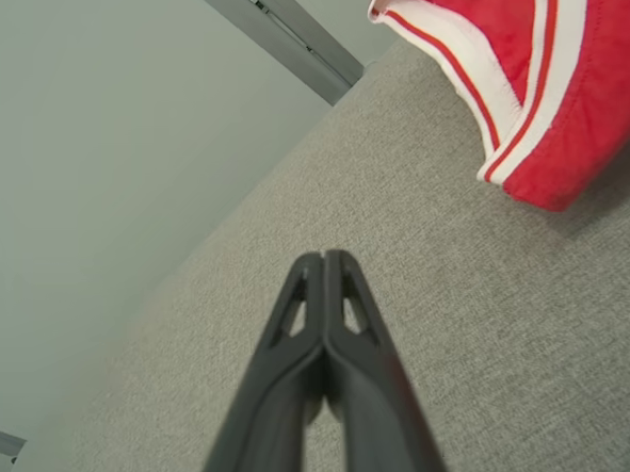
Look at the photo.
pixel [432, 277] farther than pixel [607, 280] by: 6 centimetres.
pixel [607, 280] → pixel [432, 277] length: 8 centimetres.
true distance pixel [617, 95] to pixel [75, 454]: 48 centimetres.
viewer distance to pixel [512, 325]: 19 centimetres.
